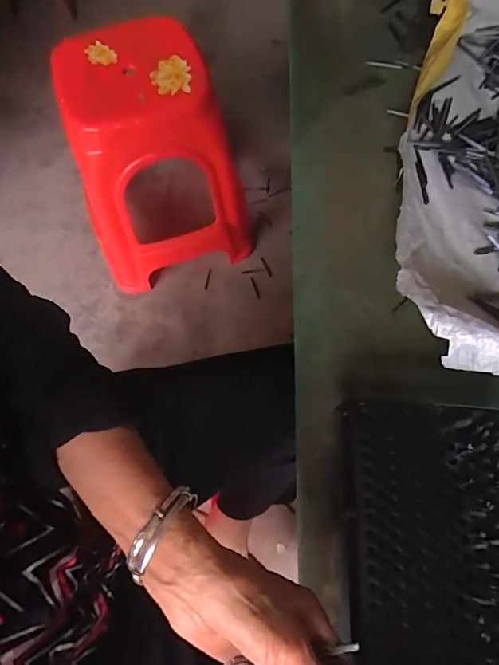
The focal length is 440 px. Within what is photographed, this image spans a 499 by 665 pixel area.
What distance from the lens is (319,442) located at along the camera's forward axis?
42.4cm

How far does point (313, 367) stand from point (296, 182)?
248 mm

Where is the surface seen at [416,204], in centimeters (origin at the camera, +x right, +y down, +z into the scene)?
(19.9, -15.2, 52.9)

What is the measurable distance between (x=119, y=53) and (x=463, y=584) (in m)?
1.056

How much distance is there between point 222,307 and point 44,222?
0.691 meters

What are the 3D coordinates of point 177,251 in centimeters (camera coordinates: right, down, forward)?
(-18.0, -20.2, 111.0)

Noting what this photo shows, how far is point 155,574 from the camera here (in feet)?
0.867

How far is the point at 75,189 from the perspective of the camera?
4.656 ft

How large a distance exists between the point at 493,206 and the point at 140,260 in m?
0.809

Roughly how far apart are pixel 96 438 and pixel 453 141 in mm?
547

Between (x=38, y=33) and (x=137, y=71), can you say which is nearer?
(x=137, y=71)

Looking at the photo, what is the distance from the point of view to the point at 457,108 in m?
0.592

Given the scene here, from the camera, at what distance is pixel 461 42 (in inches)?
24.47

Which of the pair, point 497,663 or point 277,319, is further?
point 277,319

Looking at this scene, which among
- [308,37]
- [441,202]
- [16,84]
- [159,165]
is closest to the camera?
[441,202]

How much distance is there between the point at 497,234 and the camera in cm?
51.4

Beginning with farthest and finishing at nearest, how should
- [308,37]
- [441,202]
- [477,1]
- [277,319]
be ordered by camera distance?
1. [277,319]
2. [308,37]
3. [477,1]
4. [441,202]

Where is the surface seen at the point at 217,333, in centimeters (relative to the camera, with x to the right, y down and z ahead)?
(-8.5, 0.3, 116.8)

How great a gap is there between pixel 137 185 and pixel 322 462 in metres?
1.262

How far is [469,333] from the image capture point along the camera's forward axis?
1.286 feet

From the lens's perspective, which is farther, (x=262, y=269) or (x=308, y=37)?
(x=262, y=269)

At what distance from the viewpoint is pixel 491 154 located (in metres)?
0.558

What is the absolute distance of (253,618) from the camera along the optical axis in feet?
0.816
